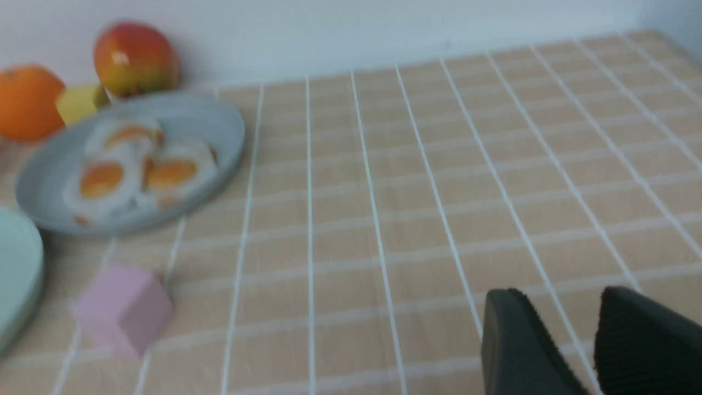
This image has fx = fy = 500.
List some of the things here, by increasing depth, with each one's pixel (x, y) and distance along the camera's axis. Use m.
pink cube: [126, 308]; 0.275 m
light green plate: [21, 249]; 0.357 m
fried egg: [108, 184]; 0.398 m
fried egg: [179, 170]; 0.409 m
gray plate: [38, 186]; 0.414 m
fried egg: [145, 133]; 0.454 m
orange fruit: [29, 93]; 0.461 m
yellow cube: [75, 103]; 0.470 m
red apple: [131, 58]; 0.479 m

